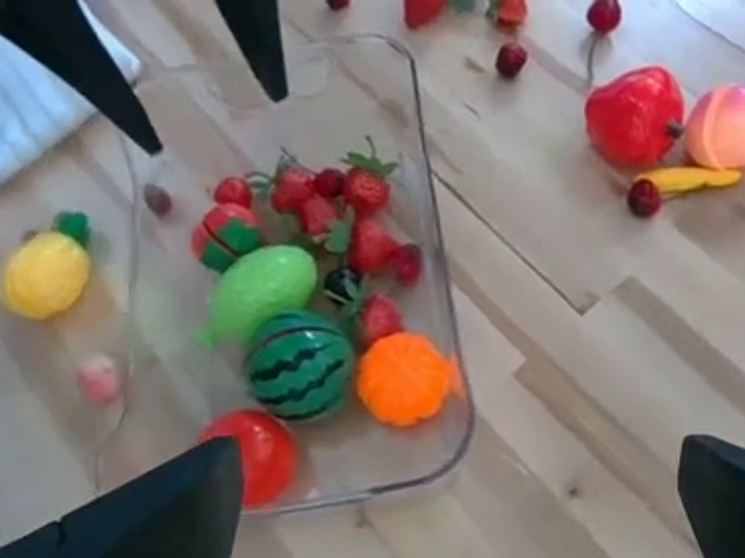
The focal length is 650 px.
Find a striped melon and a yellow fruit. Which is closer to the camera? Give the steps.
Striped melon: at (300, 355), depth ≈ 34.0 cm
Yellow fruit: at (50, 266), depth ≈ 40.7 cm
Comparison: 34.0 < 40.7
Closer to the camera: striped melon
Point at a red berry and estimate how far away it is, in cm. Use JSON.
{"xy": [512, 56], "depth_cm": 45.7}
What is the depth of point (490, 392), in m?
0.388
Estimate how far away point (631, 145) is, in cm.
40.3
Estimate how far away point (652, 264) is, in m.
0.407
